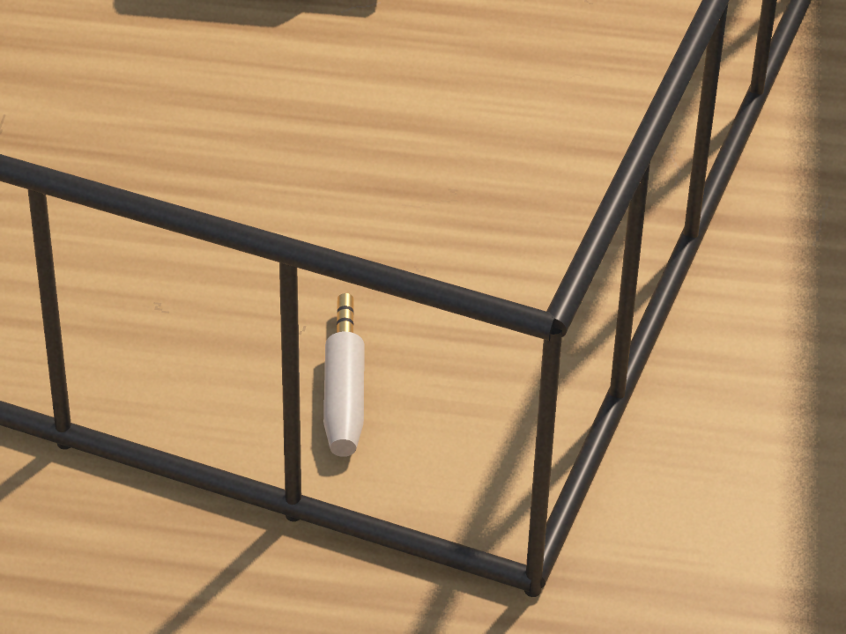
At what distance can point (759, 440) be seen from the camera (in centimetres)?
55.4

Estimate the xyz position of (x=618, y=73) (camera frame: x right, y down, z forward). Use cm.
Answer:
(4.6, -5.7, 63.4)

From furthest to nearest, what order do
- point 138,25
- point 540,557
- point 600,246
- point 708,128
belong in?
1. point 138,25
2. point 708,128
3. point 540,557
4. point 600,246

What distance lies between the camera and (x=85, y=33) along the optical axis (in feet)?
2.099

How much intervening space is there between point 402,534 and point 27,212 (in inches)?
4.97

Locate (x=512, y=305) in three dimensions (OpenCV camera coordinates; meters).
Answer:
(0.016, -0.002, 0.474)

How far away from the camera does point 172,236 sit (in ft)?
1.944

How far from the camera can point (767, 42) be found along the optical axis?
610 millimetres

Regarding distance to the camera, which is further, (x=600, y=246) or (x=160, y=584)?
(x=160, y=584)

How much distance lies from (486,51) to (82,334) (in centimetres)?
12.8

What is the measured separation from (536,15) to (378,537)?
0.169 meters

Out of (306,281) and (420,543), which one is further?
(306,281)

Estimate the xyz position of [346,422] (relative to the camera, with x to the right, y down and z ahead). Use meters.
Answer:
(-0.015, 0.021, 0.546)

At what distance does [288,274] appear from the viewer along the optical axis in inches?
19.18

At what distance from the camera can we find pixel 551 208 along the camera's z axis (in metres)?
0.601

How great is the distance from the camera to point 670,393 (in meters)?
0.563

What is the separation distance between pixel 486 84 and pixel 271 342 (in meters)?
0.096

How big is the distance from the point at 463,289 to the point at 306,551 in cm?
8.1

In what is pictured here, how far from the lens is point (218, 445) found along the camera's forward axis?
21.68 inches

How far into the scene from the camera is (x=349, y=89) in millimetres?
628

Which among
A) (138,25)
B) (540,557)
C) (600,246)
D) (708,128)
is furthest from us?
(138,25)

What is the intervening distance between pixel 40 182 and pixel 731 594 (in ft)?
0.508

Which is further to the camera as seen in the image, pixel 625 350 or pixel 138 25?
pixel 138 25
